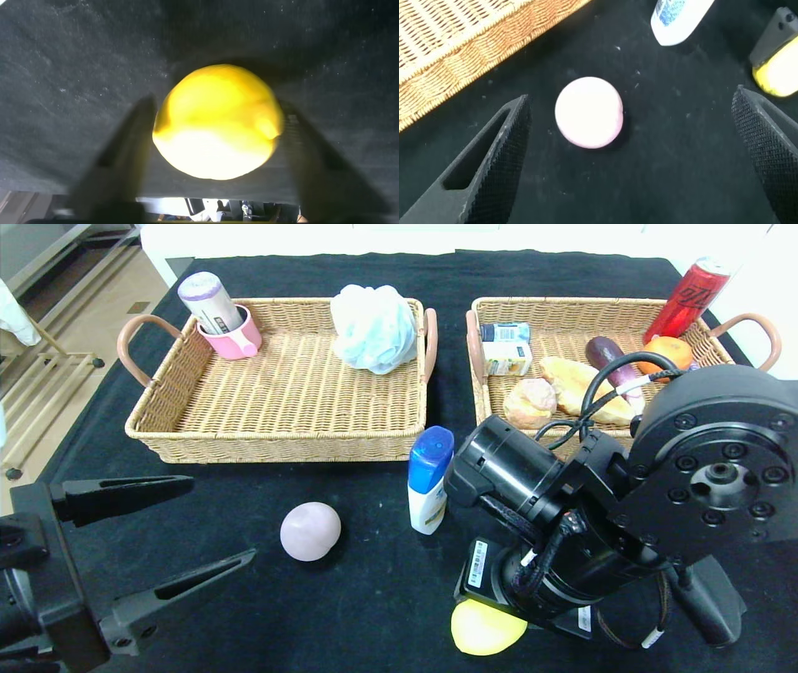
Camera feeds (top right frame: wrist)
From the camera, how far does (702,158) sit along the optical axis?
0.284 meters

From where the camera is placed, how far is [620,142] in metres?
0.284

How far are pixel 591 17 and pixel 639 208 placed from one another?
22.2cm

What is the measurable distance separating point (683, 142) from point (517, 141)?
0.723ft

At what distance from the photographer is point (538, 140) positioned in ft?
0.922

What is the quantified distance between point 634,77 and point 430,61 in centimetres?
19.7

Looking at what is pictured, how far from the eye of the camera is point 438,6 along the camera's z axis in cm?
24.6

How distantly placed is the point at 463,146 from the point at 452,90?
0.059 metres

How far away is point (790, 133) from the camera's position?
8.9 cm

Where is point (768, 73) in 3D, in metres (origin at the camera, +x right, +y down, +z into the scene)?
(0.186, -0.041, 0.288)

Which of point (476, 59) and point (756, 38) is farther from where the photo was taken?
point (756, 38)

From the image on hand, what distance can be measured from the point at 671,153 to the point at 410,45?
0.258 metres

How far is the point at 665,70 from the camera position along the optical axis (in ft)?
1.022

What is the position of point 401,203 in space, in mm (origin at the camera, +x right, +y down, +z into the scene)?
(-182, 84, 258)

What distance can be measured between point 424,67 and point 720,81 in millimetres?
297

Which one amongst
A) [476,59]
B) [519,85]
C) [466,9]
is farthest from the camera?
[519,85]

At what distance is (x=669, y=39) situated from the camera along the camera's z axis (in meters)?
0.309

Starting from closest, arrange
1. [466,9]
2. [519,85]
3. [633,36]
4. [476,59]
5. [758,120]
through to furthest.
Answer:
[758,120] → [466,9] → [476,59] → [519,85] → [633,36]

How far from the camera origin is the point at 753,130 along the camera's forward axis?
0.334 feet

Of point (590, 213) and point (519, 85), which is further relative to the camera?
point (519, 85)

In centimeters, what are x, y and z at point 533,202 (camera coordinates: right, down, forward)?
(-6.2, 8.6, 26.3)

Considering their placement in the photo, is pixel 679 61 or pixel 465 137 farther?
pixel 679 61

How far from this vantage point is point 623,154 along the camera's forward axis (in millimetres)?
280
